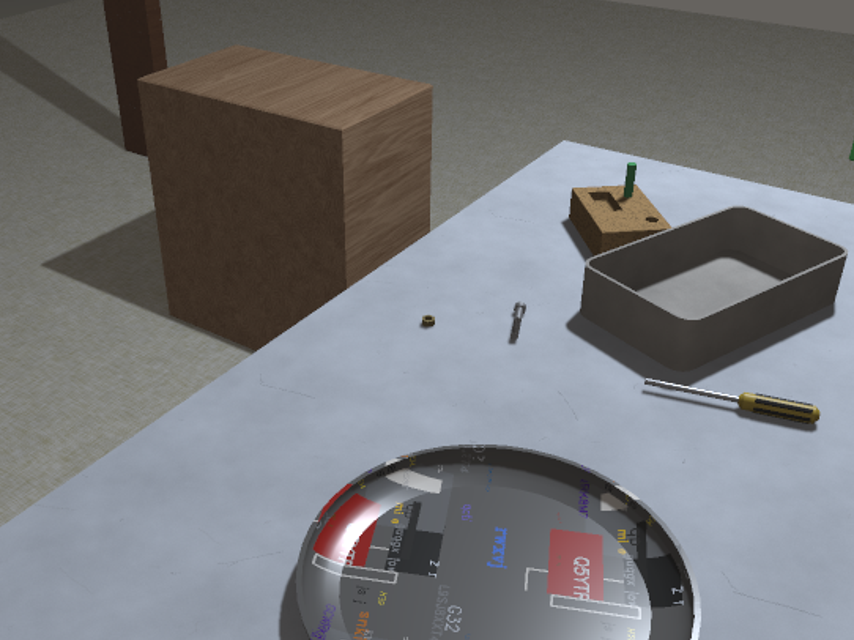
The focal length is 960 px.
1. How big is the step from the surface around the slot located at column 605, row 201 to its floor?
roughly 0.8 cm
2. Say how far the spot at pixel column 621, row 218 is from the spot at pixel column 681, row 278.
roughly 7.6 cm
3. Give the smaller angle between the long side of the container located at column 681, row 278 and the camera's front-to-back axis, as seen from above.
roughly 53 deg
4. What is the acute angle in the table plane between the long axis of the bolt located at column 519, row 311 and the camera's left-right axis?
roughly 79 deg
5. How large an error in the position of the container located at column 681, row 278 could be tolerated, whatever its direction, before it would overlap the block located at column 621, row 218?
roughly 1.5 cm
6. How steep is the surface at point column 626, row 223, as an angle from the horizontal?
roughly 1 deg
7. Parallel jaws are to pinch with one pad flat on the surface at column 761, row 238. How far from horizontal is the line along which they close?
roughly 0 deg
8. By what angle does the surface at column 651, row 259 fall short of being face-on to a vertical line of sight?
roughly 90 deg
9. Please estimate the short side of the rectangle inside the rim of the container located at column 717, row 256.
roughly 10.4 cm
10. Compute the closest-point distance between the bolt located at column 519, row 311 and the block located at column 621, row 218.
roughly 10.8 cm
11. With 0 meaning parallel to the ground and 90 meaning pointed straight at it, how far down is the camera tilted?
roughly 32 deg
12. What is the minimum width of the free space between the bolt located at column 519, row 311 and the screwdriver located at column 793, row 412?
roughly 10.0 cm
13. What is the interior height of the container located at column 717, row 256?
roughly 4.1 cm
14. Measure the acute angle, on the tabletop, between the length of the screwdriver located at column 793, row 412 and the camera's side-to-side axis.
roughly 19 deg
